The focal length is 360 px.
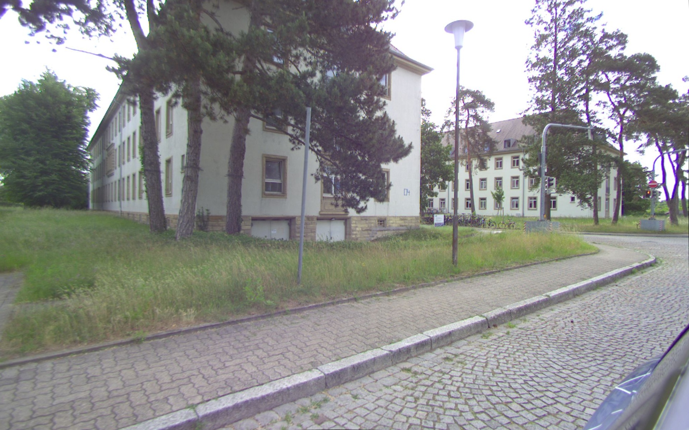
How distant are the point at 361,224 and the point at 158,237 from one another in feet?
46.0

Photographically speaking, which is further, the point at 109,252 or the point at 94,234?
the point at 94,234

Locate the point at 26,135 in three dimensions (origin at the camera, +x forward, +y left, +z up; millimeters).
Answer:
(38901, 34239, 7879)

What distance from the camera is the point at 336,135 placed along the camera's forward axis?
39.2ft

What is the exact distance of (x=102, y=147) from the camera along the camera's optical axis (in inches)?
1907

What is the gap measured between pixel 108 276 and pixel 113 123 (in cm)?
4241

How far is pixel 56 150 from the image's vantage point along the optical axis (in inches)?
1513

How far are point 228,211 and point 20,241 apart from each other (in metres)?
6.29

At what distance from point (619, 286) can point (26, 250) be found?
1384 centimetres

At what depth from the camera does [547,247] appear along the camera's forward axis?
37.9 ft

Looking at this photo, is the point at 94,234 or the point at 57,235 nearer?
the point at 57,235

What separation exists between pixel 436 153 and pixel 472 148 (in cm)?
1942

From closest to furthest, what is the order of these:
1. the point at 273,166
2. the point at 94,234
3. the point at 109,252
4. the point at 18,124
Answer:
the point at 109,252
the point at 94,234
the point at 273,166
the point at 18,124

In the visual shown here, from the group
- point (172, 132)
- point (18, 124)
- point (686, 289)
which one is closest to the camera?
point (686, 289)

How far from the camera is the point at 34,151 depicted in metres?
37.2

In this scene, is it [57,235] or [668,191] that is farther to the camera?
[668,191]

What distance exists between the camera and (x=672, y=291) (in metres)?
6.98

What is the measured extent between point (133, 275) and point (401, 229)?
71.6 ft

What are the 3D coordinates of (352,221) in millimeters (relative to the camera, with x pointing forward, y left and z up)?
(23089, -834, -693)

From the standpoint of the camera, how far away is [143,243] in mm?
9970

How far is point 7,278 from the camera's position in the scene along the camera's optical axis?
672cm

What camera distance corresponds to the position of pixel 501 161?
63516mm

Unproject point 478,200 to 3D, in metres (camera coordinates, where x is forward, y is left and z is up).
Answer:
(66.51, -25.96, 1.90)
